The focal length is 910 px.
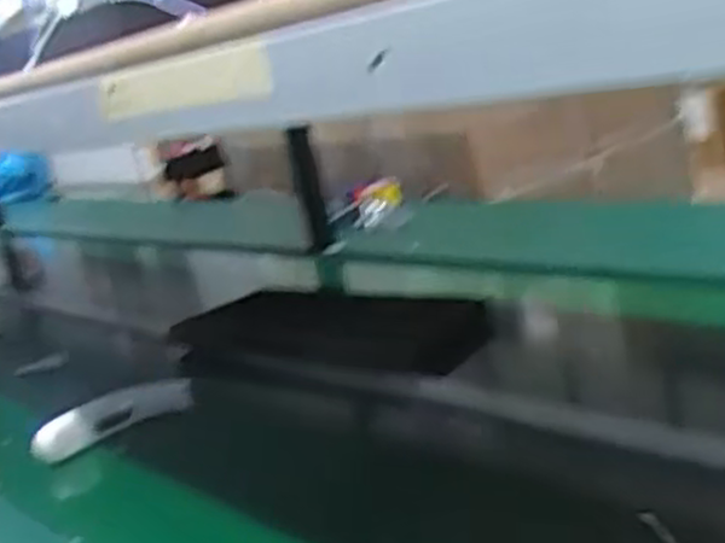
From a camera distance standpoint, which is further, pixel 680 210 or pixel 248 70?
pixel 680 210

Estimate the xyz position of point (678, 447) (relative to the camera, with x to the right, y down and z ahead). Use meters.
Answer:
(0.285, 0.159, 0.827)

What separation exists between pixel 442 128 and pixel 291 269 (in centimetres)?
71.2

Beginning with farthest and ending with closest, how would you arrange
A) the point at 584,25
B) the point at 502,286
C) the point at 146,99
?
the point at 502,286, the point at 146,99, the point at 584,25

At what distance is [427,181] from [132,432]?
4.521 ft

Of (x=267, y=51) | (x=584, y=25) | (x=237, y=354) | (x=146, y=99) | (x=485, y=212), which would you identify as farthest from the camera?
(x=485, y=212)

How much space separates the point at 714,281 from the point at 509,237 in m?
0.503

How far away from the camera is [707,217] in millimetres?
1482

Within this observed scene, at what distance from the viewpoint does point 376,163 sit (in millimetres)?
2439

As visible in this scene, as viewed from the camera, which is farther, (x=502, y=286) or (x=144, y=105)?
(x=502, y=286)

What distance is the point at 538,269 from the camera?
148.2 centimetres

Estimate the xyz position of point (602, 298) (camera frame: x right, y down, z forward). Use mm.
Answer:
(353, 40, 1348)

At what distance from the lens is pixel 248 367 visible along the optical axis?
4.344 ft

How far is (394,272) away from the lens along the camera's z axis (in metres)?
1.704

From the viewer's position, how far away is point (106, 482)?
1179 mm

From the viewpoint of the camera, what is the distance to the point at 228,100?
446 millimetres

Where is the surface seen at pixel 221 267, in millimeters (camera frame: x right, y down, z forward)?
(-362, -11, 2344)

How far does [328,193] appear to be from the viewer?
2.481 meters

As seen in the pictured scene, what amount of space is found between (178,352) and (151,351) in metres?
0.062

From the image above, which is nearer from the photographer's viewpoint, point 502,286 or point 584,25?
point 584,25

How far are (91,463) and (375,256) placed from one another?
31.12 inches

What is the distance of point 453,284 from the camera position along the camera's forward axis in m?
1.555

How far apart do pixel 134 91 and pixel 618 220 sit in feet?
3.882
